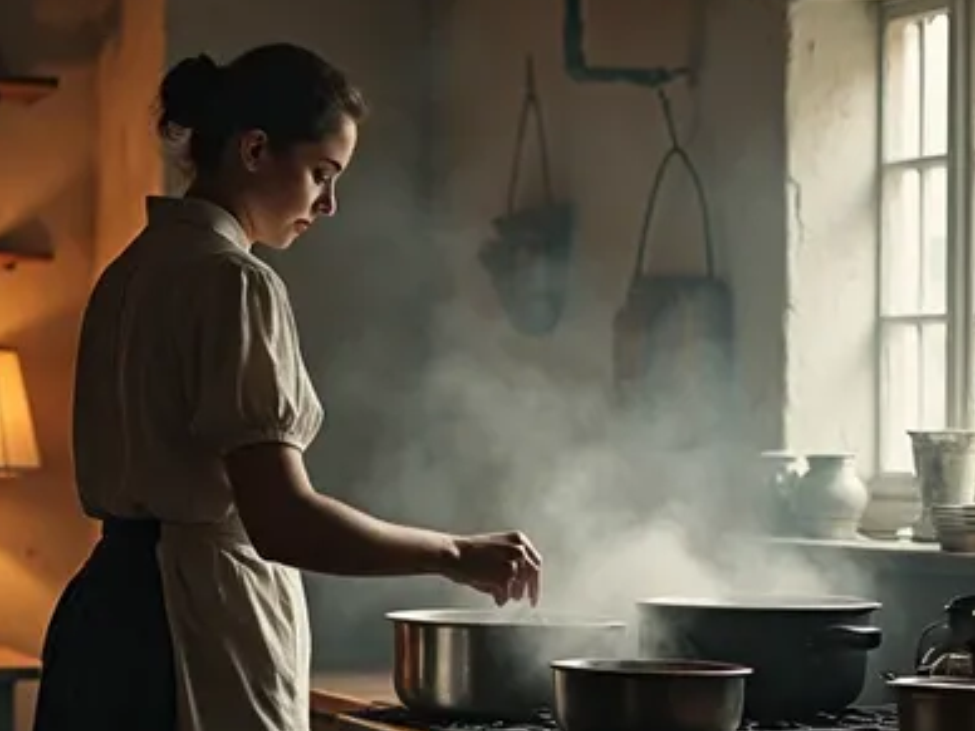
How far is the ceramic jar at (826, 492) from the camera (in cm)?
436.7
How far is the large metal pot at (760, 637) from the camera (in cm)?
370.9
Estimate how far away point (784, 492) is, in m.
4.422
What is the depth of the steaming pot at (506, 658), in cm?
374.0
